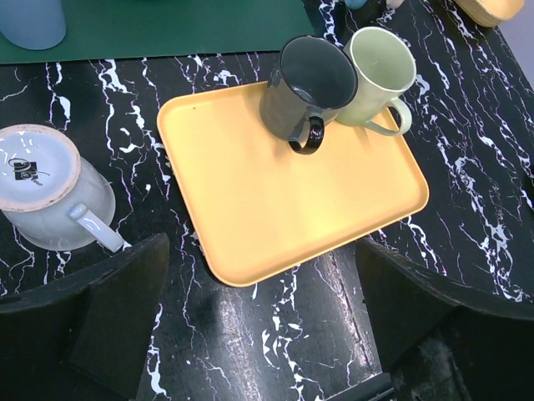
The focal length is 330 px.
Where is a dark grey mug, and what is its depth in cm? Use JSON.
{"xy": [312, 83], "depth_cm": 39.0}
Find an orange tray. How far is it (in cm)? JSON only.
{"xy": [269, 206], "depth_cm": 36.7}
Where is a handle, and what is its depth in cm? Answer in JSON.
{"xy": [78, 213], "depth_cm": 24.7}
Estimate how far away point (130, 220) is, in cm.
32.2
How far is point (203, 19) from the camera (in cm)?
42.0
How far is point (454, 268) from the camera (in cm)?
42.1
